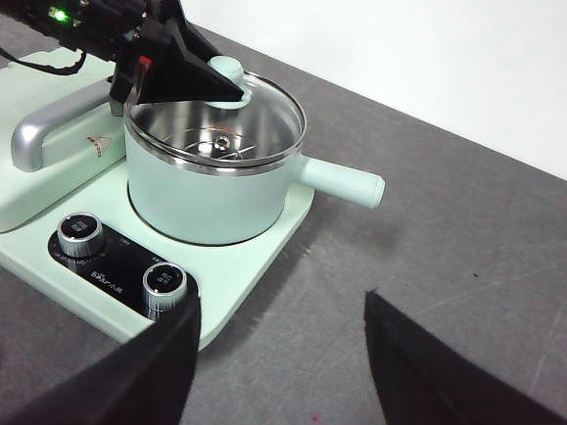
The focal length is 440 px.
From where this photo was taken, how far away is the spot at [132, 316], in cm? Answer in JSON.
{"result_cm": 33}
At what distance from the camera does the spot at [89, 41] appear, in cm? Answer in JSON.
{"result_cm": 31}
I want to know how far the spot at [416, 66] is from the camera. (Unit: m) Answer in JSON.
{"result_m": 0.70}
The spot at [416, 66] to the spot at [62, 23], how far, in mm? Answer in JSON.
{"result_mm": 550}
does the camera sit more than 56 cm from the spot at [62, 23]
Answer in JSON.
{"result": false}
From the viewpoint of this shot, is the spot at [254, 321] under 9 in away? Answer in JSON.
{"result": false}
